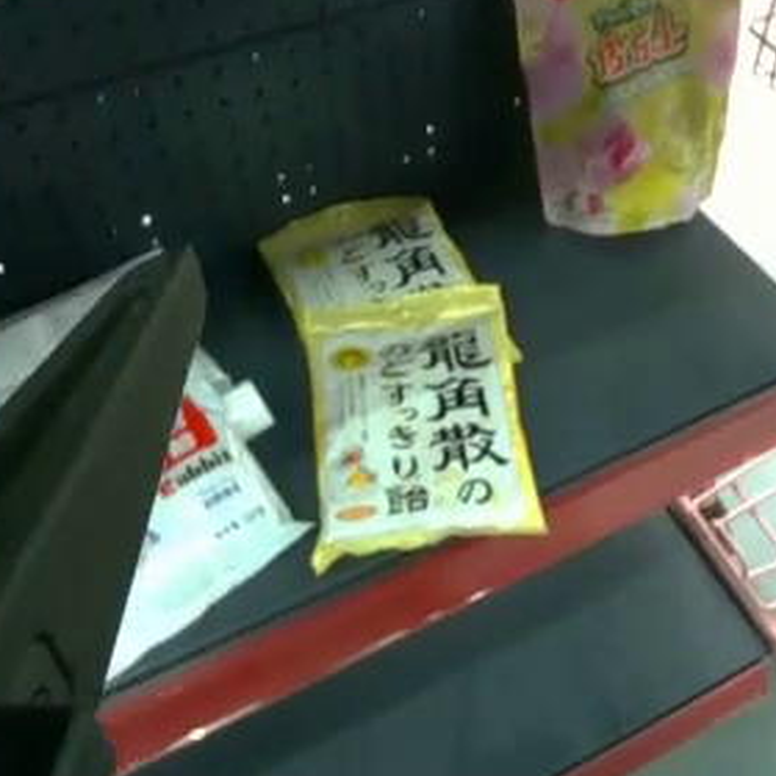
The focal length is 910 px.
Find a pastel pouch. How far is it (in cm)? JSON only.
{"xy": [624, 87], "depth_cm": 63.6}
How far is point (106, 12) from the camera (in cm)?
52.3
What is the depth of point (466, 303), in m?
0.61
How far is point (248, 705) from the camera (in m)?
0.49
